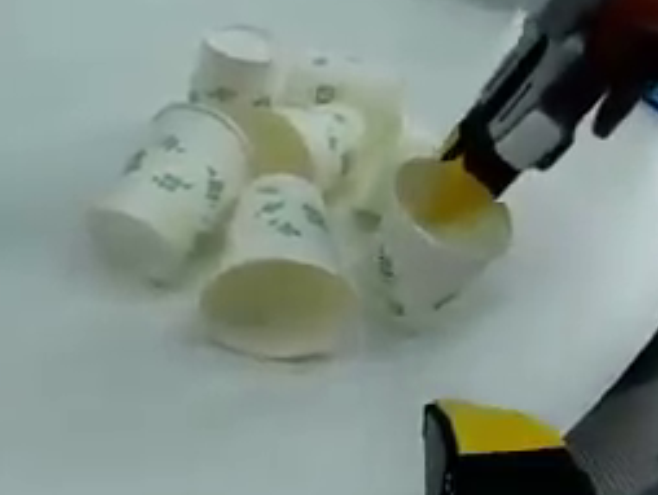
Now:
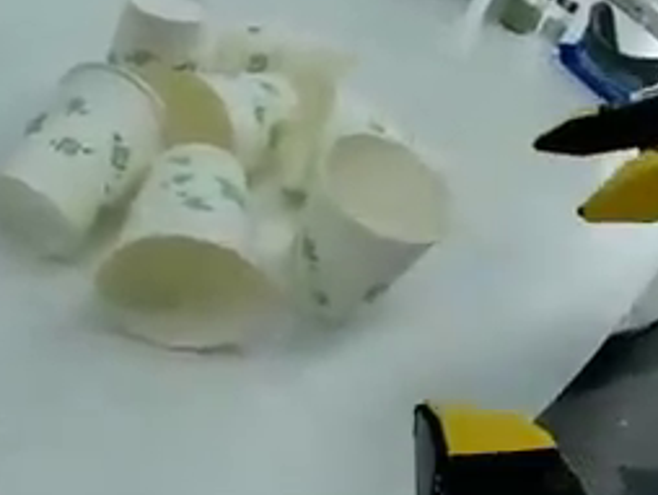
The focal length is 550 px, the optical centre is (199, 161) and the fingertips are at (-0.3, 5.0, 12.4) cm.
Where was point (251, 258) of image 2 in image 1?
[338, 276]
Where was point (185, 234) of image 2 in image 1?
[280, 257]
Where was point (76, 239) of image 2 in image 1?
[176, 265]
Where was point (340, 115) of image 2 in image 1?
[404, 140]
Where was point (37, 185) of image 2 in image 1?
[142, 218]
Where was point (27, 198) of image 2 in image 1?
[132, 229]
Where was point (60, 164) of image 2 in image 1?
[162, 198]
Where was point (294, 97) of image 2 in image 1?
[361, 126]
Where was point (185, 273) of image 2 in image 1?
[279, 292]
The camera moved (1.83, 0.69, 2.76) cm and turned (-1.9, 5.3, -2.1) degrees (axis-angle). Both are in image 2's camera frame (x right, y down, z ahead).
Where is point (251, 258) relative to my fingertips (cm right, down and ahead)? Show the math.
Same point in image 1: (338, 276)
Lens distortion: too large to triangulate
Estimated depth ~ 22.1 cm
Right of the camera = (x - centre x) * depth / focal length = (251 - 199) * 22.1 / 550 = 2.1 cm
Down from the camera = (y - centre y) * depth / focal length = (258 - 161) * 22.1 / 550 = 3.9 cm
Offset = (right, down, depth) - fingertips = (2.1, 3.9, 22.1) - (-0.3, 5.0, 12.4) = (2.4, -1.1, 9.7) cm
If I closed now, would that point be between the fingertips? no
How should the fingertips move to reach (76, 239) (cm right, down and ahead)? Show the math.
Same point in image 1: (176, 265)
Lens distortion: too large to triangulate
Estimated depth ~ 25.8 cm
Right of the camera = (x - centre x) * depth / focal length = (76 - 199) * 25.8 / 550 = -5.8 cm
Down from the camera = (y - centre y) * depth / focal length = (239 - 161) * 25.8 / 550 = 3.7 cm
Offset = (right, down, depth) - fingertips = (-5.8, 3.7, 25.8) - (-0.3, 5.0, 12.4) = (-5.5, -1.3, 13.4) cm
If I closed now, would that point be between the fingertips? no
